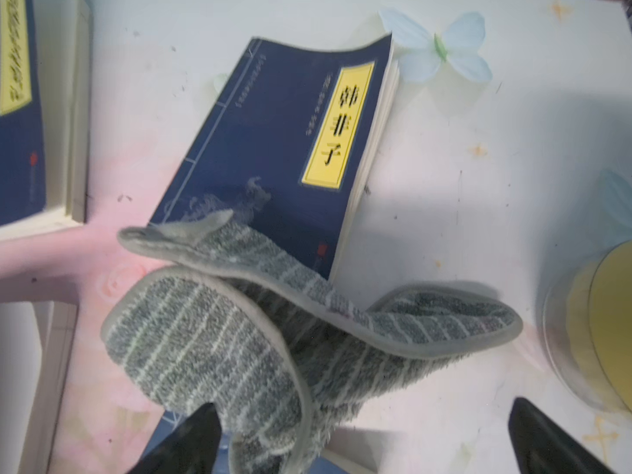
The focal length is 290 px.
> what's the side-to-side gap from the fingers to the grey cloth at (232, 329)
5.6 centimetres left
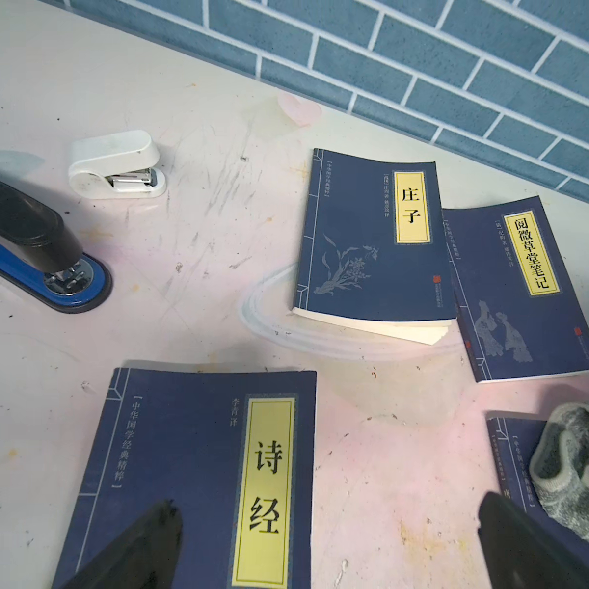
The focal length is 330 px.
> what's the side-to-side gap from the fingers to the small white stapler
16.1 centimetres left
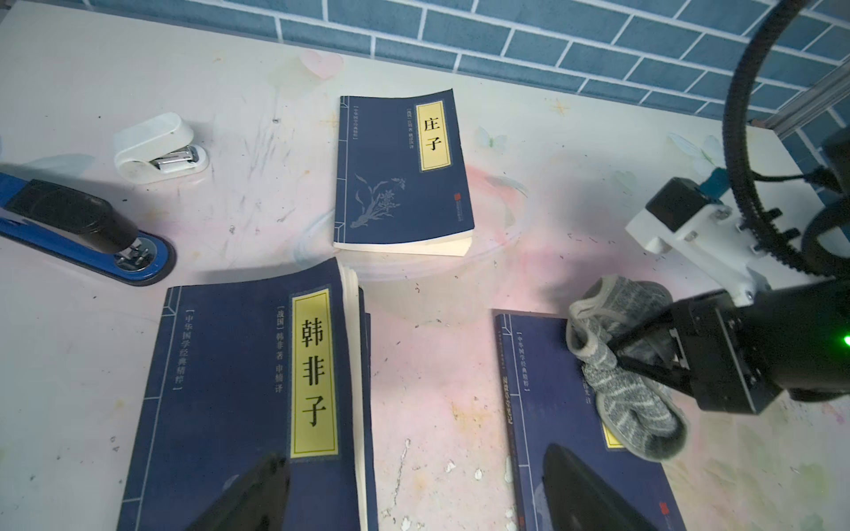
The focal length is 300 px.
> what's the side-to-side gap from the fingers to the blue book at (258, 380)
9.3 centimetres left
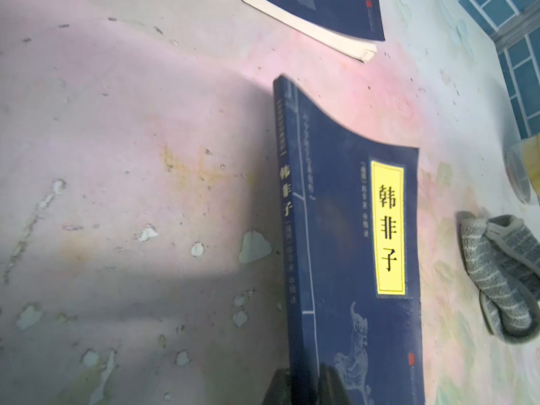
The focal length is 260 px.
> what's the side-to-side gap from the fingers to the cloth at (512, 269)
23.2 centimetres right
